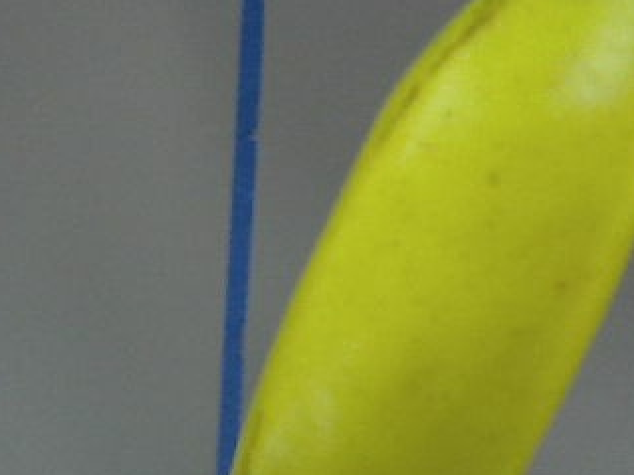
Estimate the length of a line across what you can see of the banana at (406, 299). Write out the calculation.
Real size ≈ 3.4 cm
Edge pixels: (312, 261), (576, 369)
Apparent size = √((576 − 312)² + (369 − 261)²) = 285 px
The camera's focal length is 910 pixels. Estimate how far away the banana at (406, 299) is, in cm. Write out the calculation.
Depth = focal length × real size / apparent size = 910 × 3.4 / 285 = 10.9 cm
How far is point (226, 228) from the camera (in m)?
0.396
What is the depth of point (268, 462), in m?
0.112
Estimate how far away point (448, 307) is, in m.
0.105
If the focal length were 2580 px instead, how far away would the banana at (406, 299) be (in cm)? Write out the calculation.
Depth = focal length × real size / apparent size = 2580 × 3.4 / 285 = 30.8 cm
